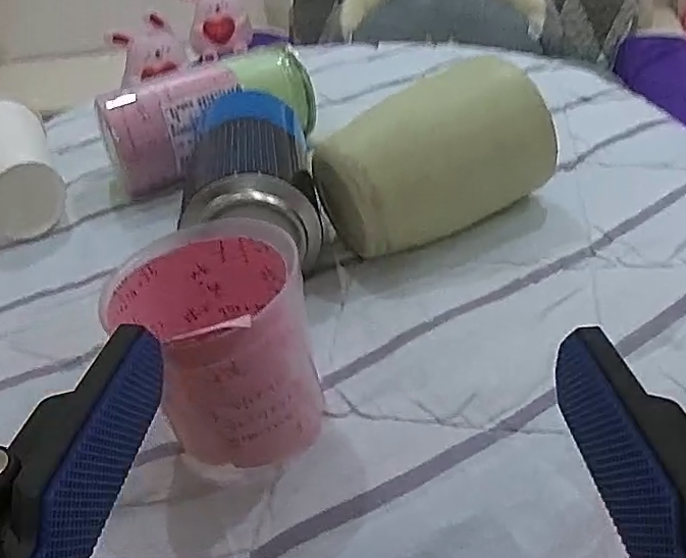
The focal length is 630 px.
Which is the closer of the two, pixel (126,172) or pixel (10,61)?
pixel (126,172)

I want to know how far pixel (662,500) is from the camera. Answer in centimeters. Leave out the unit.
7.4

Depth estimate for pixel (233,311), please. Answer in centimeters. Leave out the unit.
23.4

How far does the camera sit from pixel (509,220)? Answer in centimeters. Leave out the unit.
30.9

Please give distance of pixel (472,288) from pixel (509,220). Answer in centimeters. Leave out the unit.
5.7

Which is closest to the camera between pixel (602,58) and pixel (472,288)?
pixel (472,288)

